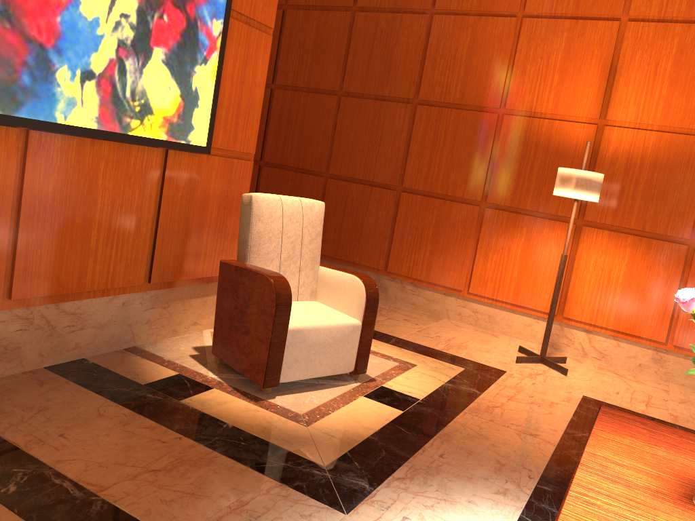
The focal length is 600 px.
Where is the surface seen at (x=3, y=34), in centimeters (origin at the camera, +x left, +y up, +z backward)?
(133, 78, -232)

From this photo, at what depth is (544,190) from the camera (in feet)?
16.2

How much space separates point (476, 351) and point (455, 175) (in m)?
1.60

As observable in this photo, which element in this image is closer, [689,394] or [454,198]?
[689,394]

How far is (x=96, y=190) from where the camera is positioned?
9.56 feet

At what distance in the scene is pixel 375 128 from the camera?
5.65 metres

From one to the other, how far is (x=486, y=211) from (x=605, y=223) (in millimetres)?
942

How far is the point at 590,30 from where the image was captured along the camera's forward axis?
15.5ft

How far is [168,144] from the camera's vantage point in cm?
316

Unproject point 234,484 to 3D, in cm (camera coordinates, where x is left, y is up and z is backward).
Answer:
(41, -90, -218)

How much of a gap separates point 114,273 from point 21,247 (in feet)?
1.79

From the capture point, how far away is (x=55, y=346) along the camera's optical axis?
9.64ft

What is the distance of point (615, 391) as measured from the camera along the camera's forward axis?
411 centimetres

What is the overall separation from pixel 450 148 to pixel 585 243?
139 cm

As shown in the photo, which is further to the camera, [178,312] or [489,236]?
[489,236]

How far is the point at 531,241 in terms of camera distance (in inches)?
196

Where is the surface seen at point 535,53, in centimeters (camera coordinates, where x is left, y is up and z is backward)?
(-155, 151, -494)

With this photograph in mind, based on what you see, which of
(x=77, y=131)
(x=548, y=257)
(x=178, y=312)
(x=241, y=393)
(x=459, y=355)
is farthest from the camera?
(x=548, y=257)

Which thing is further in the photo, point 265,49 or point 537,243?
point 537,243

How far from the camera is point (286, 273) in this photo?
3.46m

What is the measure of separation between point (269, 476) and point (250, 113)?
229 centimetres

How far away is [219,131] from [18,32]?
4.38 ft

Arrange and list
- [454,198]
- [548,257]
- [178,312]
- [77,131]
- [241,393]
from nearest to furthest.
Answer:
[77,131], [241,393], [178,312], [548,257], [454,198]
